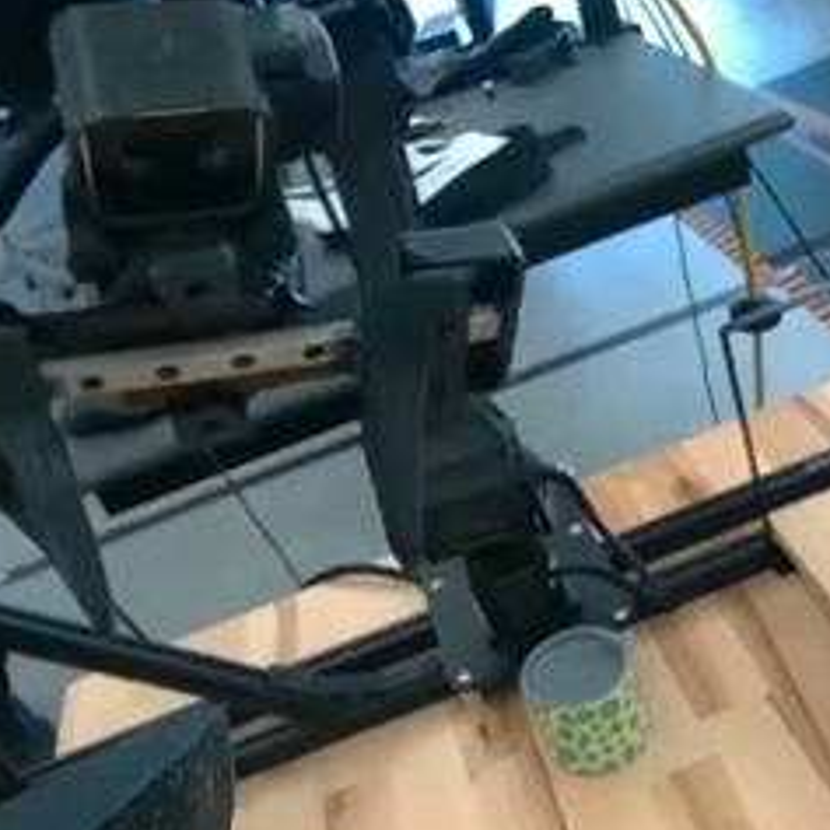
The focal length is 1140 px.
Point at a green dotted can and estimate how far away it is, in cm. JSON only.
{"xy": [583, 698], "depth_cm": 63.0}
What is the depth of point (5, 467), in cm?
28.5
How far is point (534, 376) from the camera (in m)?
2.84
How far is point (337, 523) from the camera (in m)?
2.48
